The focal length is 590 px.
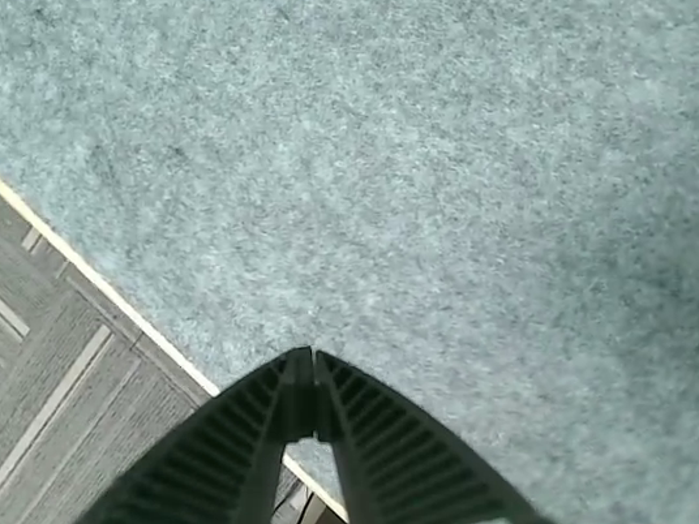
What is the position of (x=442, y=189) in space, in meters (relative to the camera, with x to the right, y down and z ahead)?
(0.041, -0.032, 0.257)

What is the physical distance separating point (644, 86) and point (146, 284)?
0.241m

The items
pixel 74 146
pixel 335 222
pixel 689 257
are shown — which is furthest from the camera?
pixel 74 146

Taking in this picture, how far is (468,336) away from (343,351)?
0.058m

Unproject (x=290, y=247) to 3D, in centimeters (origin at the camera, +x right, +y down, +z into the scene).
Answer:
(-2.8, -0.7, 27.6)

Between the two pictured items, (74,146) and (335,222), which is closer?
(335,222)

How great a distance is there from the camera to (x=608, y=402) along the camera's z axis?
24.5cm

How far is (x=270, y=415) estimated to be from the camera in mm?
107

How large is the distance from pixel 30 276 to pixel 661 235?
1181mm

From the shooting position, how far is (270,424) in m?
0.106

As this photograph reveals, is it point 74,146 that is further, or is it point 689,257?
point 74,146

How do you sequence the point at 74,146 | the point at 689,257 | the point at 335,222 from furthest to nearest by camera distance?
the point at 74,146 → the point at 335,222 → the point at 689,257

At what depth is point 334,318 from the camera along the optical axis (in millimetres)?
273

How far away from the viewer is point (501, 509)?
0.082 m

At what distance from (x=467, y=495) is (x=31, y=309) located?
1244mm

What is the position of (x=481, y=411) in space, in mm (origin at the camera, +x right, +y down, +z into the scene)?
(58, 65, 258)

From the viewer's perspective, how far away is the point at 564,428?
249 millimetres

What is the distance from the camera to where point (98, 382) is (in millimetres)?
1124

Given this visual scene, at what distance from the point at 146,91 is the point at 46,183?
74 millimetres

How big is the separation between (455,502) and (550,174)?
19.0cm

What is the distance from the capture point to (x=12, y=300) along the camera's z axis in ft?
3.813

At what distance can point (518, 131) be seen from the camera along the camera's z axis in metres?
0.249
